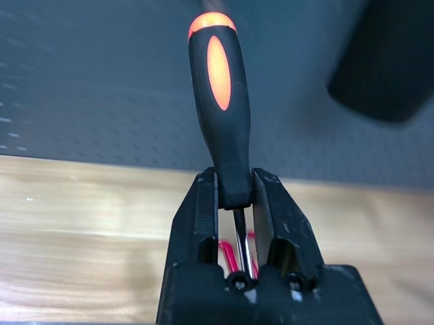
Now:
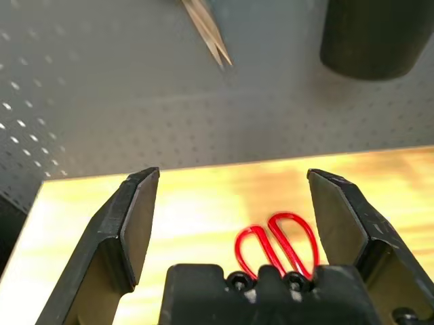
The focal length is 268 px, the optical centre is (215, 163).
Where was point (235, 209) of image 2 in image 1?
hidden
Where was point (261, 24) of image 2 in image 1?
[279, 49]
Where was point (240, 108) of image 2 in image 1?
hidden
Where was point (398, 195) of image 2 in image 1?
[362, 236]
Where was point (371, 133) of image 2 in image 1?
[348, 174]
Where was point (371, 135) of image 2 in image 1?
[347, 176]
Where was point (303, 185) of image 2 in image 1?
hidden
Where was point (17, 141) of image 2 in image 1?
out of view
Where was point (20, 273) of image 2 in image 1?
out of view
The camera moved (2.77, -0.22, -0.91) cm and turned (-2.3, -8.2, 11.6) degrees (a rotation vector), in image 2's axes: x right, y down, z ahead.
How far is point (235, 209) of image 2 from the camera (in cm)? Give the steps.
In image 1: hidden, so can't triangulate
Depth by eye ~ 34.0 cm
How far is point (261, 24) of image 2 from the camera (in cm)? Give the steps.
In image 1: (279, 49)
Lens distortion: small
Corrected for the turn = (279, 49) rotated by (2.3, 8.2, -11.6) degrees = (295, 16)
Disparity in x = 295 - 261 = 34 px
Pixels from centre = 295 - 215 = 80 px
Depth = (focal length * move right - pixels from centre * move ahead) / disparity = (268 * 2.77 - 80 * (-0.91)) / 34 = (742.36 - (-72.8)) / 34 = 815.16 / 34 = 24.0 cm
